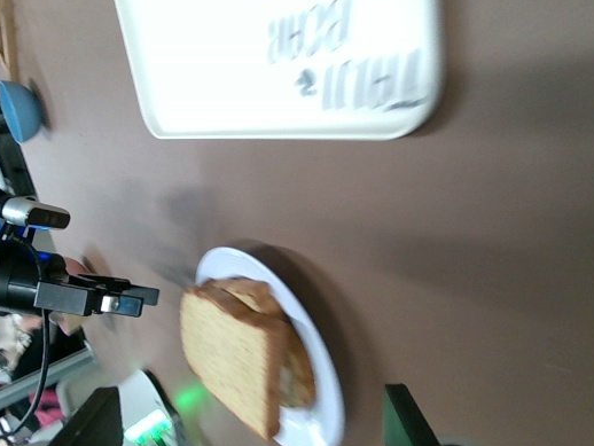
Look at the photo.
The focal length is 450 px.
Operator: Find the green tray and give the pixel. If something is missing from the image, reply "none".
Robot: none
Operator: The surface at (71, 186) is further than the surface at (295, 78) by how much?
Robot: around 62.8 centimeters
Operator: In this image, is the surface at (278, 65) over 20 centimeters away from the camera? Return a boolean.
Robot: true
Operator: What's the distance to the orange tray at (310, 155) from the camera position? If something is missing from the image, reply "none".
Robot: none
